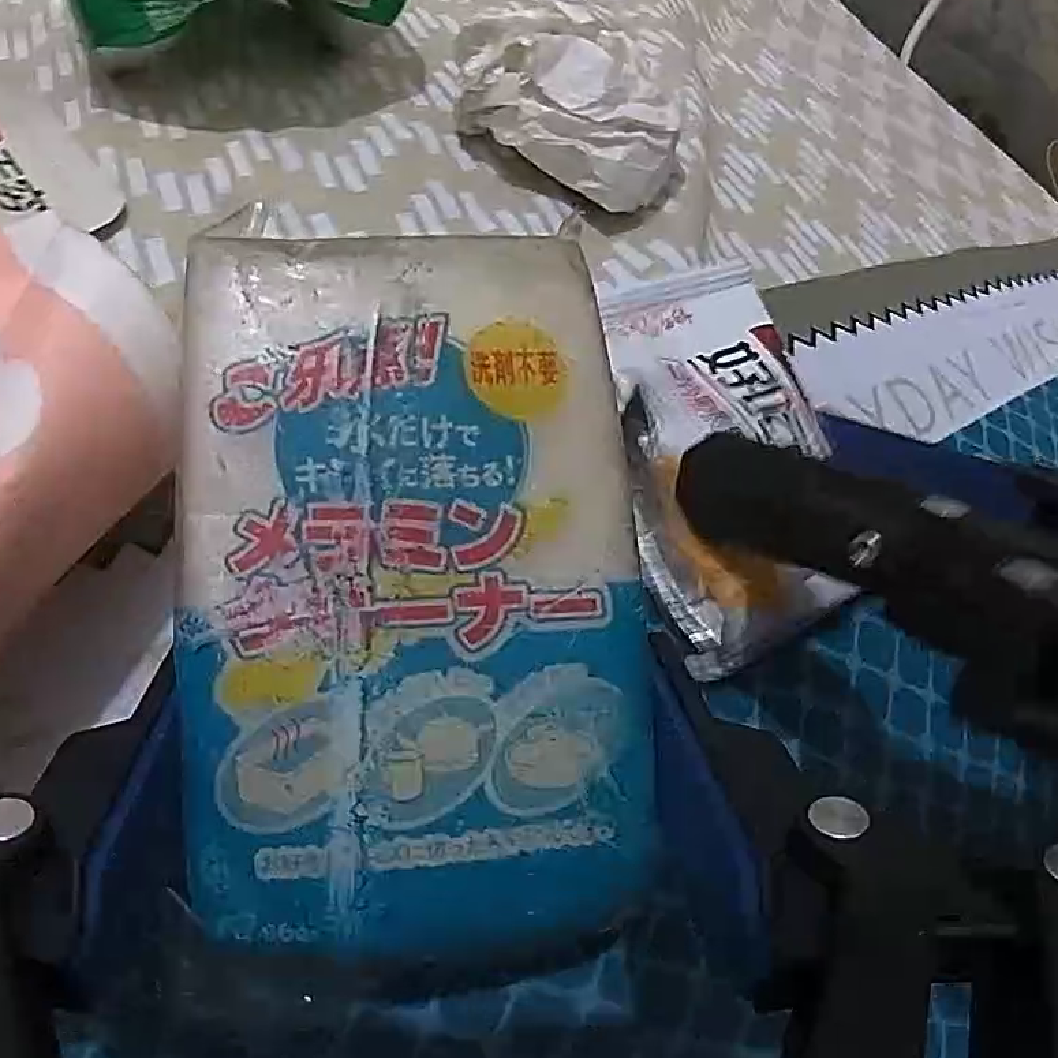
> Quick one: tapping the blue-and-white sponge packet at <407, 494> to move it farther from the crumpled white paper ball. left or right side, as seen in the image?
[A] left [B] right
B
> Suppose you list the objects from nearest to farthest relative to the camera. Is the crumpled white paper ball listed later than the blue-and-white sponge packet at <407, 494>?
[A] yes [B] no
A
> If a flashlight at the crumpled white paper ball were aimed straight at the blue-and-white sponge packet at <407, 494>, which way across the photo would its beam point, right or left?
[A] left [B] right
A
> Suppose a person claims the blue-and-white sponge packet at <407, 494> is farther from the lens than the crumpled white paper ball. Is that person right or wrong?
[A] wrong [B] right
A
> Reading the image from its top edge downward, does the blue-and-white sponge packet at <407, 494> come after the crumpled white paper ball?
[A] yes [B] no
A
